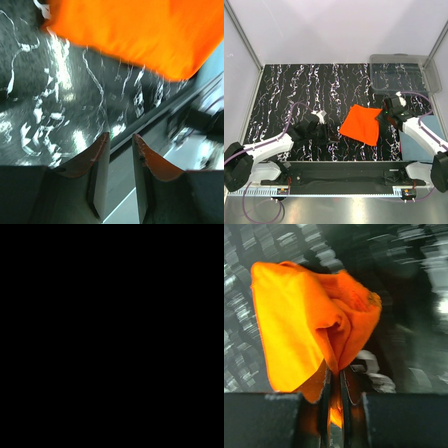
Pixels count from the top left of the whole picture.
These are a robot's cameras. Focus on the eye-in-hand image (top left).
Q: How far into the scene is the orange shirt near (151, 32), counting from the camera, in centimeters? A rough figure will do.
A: 20 cm
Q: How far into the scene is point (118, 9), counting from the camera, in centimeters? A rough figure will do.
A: 17 cm
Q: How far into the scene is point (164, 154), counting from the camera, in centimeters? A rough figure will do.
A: 45 cm
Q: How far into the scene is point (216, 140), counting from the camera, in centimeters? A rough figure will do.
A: 39 cm
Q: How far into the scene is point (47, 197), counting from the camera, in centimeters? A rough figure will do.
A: 4 cm
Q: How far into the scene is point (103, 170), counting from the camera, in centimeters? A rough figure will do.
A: 11 cm
